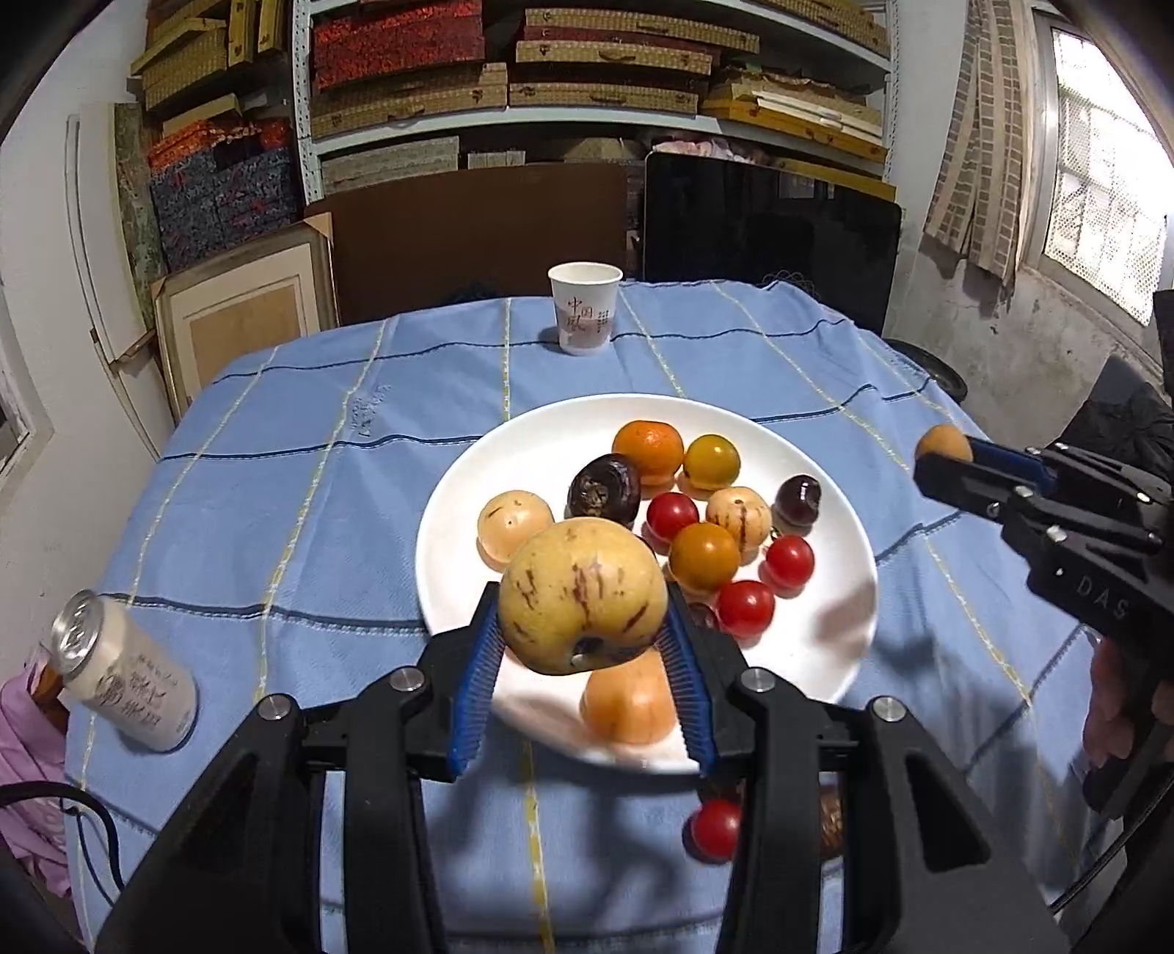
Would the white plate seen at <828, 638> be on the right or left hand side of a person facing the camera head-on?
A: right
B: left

B

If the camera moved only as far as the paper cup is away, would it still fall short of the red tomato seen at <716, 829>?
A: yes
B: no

B

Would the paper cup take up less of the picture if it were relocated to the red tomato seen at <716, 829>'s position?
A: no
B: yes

A

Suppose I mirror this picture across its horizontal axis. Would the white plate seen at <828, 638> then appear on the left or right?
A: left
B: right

B

